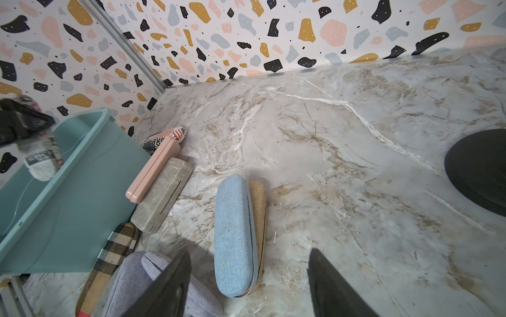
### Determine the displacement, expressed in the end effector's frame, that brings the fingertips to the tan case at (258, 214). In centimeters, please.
Right 1.3cm, down 11.5cm and forward 15.5cm.

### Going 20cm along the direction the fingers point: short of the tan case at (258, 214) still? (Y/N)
N.

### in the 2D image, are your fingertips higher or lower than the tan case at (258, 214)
Lower.

